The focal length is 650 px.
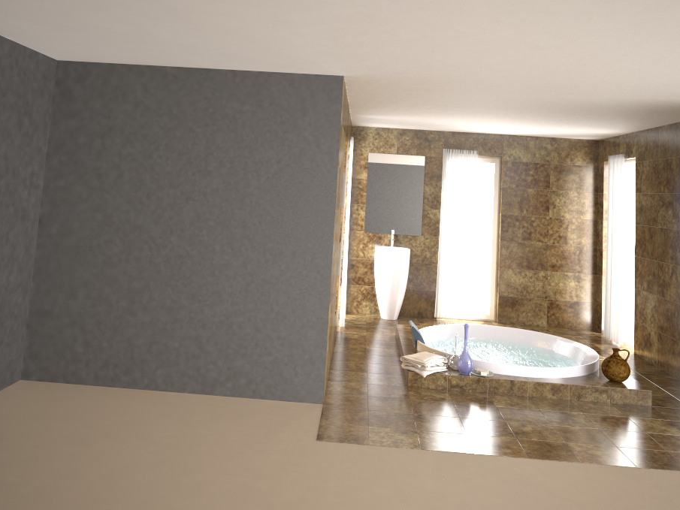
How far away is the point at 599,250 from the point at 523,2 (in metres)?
6.54

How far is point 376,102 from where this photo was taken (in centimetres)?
637

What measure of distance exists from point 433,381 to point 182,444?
231 centimetres

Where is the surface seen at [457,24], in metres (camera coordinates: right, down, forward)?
(0.62, -1.19, 3.25)

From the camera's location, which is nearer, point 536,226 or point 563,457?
point 563,457

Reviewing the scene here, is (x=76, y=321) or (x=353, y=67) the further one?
(x=76, y=321)

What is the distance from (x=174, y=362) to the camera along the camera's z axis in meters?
5.22

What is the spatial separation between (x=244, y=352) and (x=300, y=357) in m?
0.42

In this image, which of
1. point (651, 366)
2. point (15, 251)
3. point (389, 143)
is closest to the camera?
point (15, 251)

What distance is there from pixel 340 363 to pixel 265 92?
2711 millimetres

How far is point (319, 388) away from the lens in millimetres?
5200

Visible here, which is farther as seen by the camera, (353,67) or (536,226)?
(536,226)

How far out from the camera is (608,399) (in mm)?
5753

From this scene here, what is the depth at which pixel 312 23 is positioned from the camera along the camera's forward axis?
11.2 feet

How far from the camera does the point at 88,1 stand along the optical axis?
3.23 m

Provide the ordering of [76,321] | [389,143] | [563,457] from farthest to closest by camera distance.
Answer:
[389,143]
[76,321]
[563,457]

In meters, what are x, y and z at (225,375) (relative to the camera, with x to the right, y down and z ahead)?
(-0.87, 0.88, 5.21)

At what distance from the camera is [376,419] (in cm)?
496

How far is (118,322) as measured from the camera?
205 inches

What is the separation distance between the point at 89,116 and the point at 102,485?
2.76 m

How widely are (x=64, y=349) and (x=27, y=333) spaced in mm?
326

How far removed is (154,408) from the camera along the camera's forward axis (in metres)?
4.87

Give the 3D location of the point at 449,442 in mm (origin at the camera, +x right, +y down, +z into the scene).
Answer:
(719, 1193, 4631)
